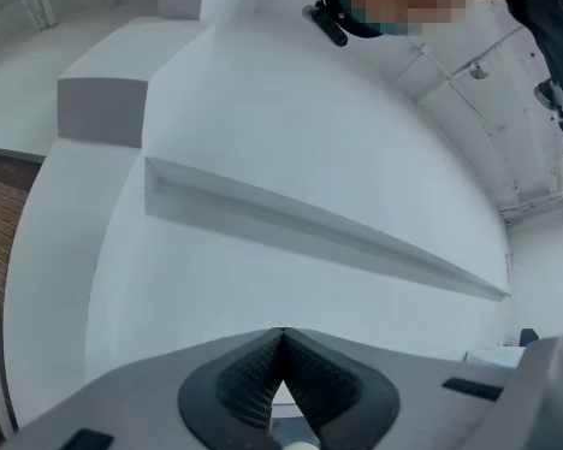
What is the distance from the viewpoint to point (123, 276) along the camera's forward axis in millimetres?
478

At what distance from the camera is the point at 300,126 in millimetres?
726

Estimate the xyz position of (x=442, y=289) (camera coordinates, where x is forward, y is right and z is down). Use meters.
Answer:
(1.029, 1.195, 0.452)

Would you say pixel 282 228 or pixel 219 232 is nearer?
pixel 219 232

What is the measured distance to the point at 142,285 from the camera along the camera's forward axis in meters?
0.525

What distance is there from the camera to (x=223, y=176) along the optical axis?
0.560 m

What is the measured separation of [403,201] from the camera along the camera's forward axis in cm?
83.8

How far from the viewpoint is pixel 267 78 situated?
0.764 metres

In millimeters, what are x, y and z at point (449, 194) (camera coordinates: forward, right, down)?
(1119, 1305, -270)

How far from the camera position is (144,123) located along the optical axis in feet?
1.414

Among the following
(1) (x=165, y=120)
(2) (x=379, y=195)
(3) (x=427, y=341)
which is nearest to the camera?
(1) (x=165, y=120)

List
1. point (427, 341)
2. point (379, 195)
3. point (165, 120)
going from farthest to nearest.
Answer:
point (427, 341), point (379, 195), point (165, 120)

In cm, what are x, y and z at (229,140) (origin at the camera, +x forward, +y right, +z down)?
(60.1, -18.2, -29.9)

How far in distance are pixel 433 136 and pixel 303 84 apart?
4.611 feet

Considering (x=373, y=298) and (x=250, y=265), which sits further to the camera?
(x=373, y=298)

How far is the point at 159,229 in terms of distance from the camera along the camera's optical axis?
1.962ft

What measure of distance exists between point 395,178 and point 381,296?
62.5 centimetres

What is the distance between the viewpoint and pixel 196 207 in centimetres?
66.4

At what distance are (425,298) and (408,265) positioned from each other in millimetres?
290

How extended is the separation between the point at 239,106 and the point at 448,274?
1745mm

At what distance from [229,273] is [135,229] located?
37.3cm

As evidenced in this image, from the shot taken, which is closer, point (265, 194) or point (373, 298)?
point (265, 194)

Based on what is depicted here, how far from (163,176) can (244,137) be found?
0.338m
